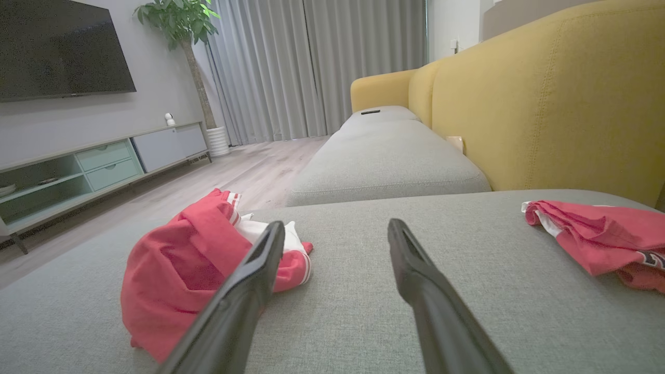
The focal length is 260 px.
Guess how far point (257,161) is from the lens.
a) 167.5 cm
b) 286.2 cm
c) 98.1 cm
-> b
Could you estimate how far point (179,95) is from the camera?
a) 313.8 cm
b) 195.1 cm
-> a
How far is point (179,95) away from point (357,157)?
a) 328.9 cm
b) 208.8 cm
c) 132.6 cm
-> a
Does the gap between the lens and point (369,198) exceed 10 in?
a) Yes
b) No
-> a
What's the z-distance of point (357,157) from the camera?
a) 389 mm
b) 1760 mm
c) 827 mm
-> c
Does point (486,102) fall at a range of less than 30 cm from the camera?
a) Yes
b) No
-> b
